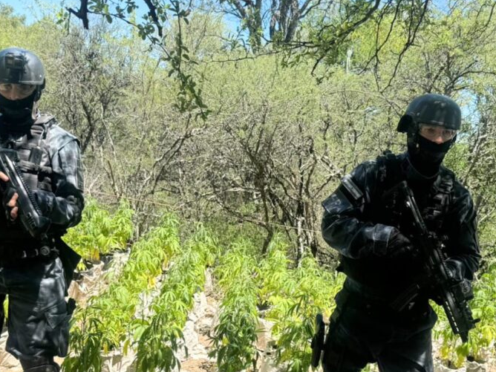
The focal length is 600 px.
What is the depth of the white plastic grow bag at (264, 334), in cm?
579.3
